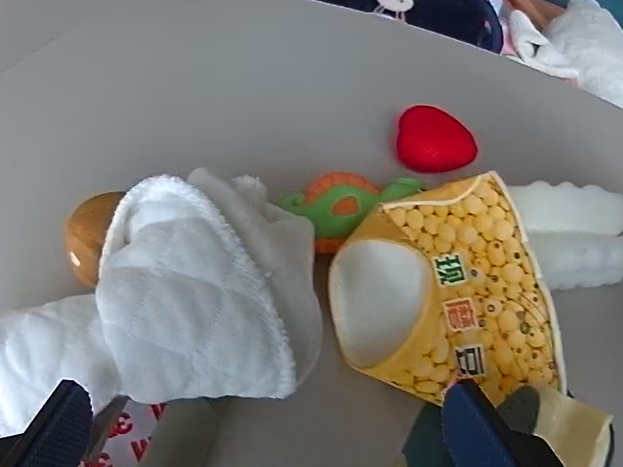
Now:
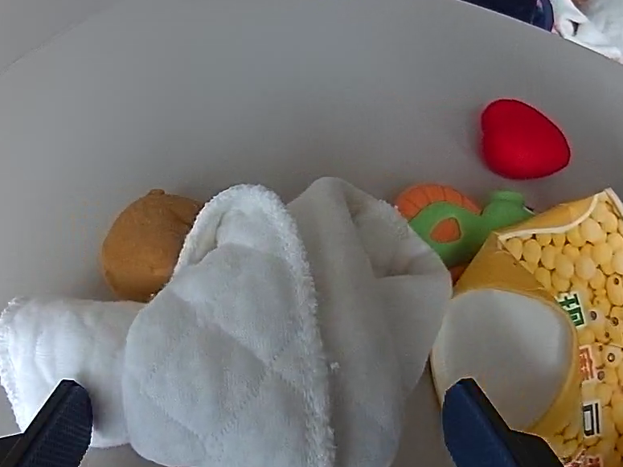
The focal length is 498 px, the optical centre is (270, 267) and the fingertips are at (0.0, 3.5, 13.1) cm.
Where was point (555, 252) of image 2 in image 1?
[438, 221]
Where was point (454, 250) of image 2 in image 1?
[349, 220]
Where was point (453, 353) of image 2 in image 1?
[344, 298]
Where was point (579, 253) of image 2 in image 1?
[461, 222]
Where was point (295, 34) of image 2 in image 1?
[244, 55]
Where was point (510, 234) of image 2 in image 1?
[394, 204]
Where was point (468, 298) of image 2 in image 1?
[349, 251]
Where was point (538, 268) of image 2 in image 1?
[420, 233]
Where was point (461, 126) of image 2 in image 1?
[381, 130]
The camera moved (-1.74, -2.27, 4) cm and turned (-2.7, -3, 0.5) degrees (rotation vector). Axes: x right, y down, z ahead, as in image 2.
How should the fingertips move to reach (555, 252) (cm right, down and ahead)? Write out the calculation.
In image 1: (438, 221)
Lens distortion: too large to triangulate
Estimated depth ≈ 14.3 cm
Right of the camera ≈ 9.3 cm
Down from the camera ≈ -0.5 cm
From the fingertips = (right, down, depth) − fingertips = (9.3, -0.5, 14.3) − (0.0, 3.5, 13.1) = (9.3, -4.0, 1.2) cm
Between the fingers? no
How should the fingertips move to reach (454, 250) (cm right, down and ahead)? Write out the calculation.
In image 1: (349, 220)
Lens distortion: too large to triangulate
Estimated depth ≈ 15.7 cm
Right of the camera ≈ 6.1 cm
Down from the camera ≈ -0.6 cm
From the fingertips = (right, down, depth) − fingertips = (6.1, -0.6, 15.7) − (0.0, 3.5, 13.1) = (6.1, -4.1, 2.6) cm
Between the fingers? no
